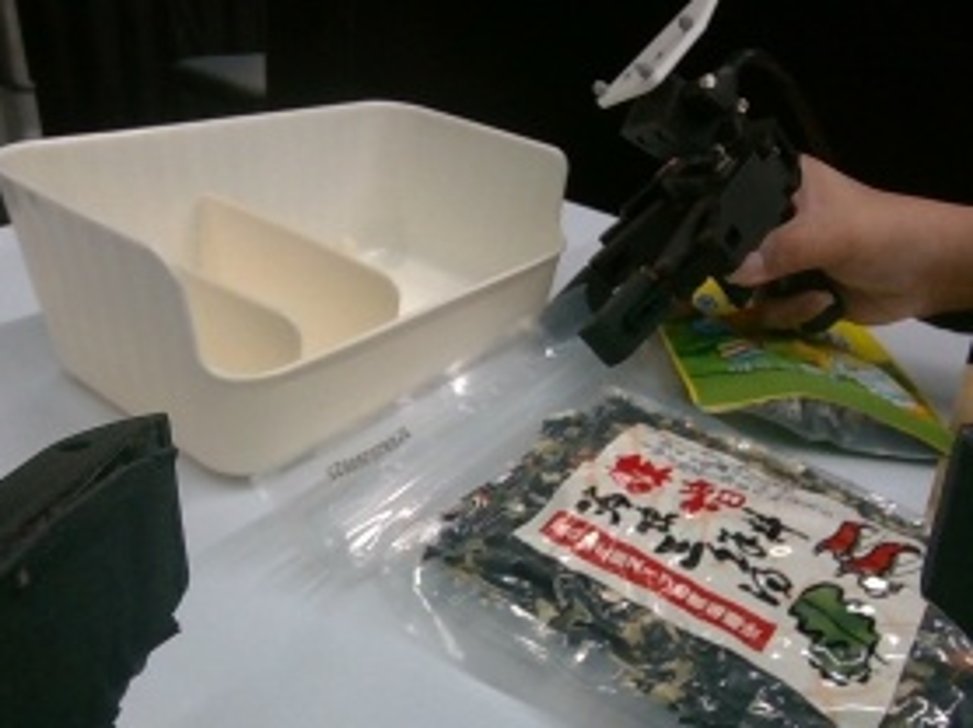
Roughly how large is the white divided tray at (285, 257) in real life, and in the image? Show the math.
True size ≈ 22.8 cm
Opposite edges: (47, 318), (558, 258)
Apparent size = √((558 − 47)² + (318 − 258)²) = 515 px
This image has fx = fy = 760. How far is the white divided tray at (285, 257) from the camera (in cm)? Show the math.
Depth = focal length × true size ÷ apparent size = 760 × 22.8 ÷ 515 = 33.6 cm
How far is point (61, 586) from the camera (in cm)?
6.5
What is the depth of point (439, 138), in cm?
42.4
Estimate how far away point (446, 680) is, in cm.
22.2
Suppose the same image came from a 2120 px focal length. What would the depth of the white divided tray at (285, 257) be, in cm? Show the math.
Depth = focal length × true size ÷ apparent size = 2120 × 22.8 ÷ 515 = 93.9 cm
